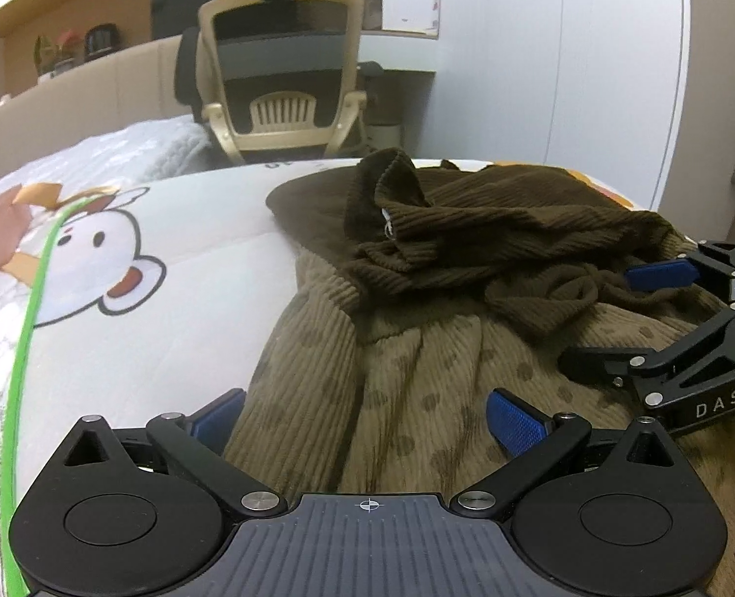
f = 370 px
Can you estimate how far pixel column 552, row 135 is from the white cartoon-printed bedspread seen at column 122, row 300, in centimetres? approximately 98.7 cm
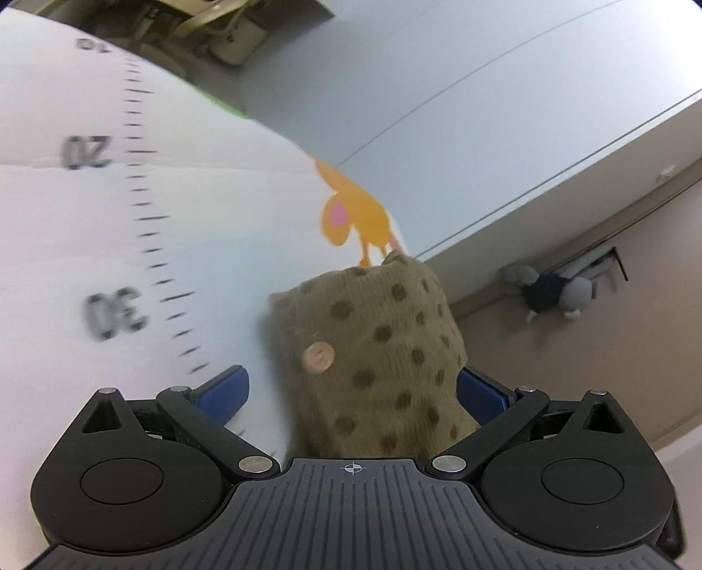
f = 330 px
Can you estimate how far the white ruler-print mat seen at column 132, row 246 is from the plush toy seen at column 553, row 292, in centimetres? approximately 104.9 cm
